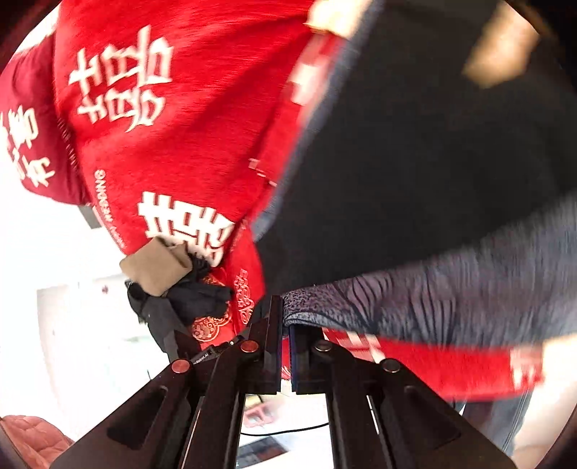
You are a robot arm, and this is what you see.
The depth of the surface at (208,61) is 278 millimetres.
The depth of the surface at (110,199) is 585 millimetres.
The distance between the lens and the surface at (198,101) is 353 millimetres.
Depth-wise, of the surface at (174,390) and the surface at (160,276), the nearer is the surface at (174,390).
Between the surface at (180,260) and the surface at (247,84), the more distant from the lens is the surface at (180,260).
